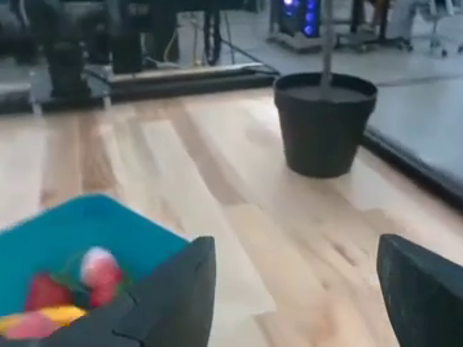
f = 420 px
- Estimate the distance between the fingertips and the plant pot at (x=323, y=122). Roughly is fine. Tell me briefly.
- 37 centimetres.
